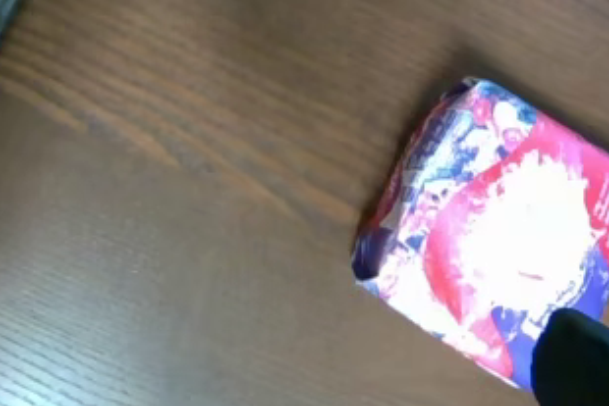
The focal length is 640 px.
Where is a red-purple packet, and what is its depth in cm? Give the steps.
Location: (499, 236)
Opposite edges: (441, 335), (564, 128)
Size in pixels = √((564 - 441)² + (335 - 128)²) = 241 px
True size ≈ 12.9 cm
Depth = focal length · true size / size in pixels = 640 · 12.9 / 241 = 34.3 cm
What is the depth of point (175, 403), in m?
0.359
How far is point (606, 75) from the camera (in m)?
0.408
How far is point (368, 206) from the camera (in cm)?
38.4
